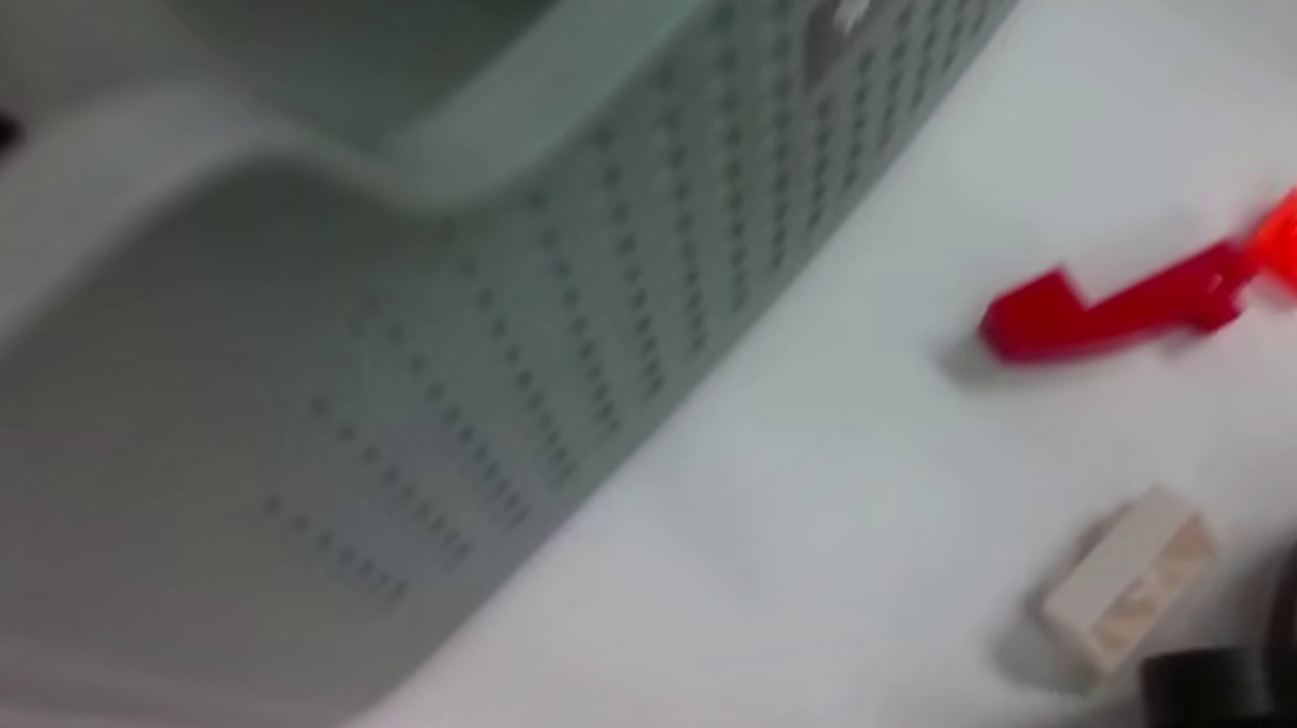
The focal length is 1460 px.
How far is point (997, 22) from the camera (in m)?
0.290
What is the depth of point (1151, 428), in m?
0.278
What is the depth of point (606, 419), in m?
0.232
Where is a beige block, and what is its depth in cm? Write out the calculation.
Pixel: (1127, 577)
Edge pixels: (1065, 651), (1193, 507)
Size in pixels = √((1193 − 1065)² + (651 − 507)²) = 193 px
True size ≈ 3.4 cm
Distance from the camera = focal length × true size / size in pixels = 1460 × 3.4 / 193 = 25.7 cm
